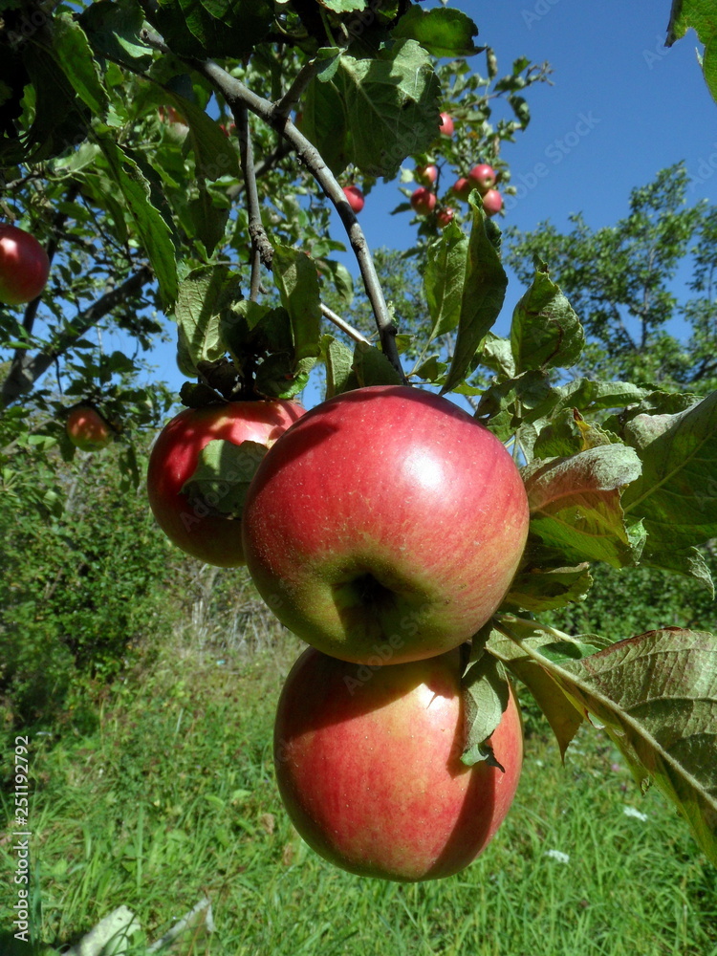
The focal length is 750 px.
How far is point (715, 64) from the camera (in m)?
0.19
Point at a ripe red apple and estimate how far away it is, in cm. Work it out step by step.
Location: (385, 525)
Edges: (251, 573), (519, 475)
Apparent size = √((519 − 251)² + (573 − 475)²) = 285 px
True size ≈ 7.9 cm
Depth = focal length × true size / apparent size = 750 × 7.9 / 285 = 20.8 cm
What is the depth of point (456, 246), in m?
0.25
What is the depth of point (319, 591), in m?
0.21
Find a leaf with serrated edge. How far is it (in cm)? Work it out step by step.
Location: (477, 296)
Edges: (454, 386), (481, 206)
Apparent size = √((481 − 454)² + (386 − 206)²) = 182 px
True size ≈ 5.5 cm
Depth = focal length × true size / apparent size = 750 × 5.5 / 182 = 22.7 cm
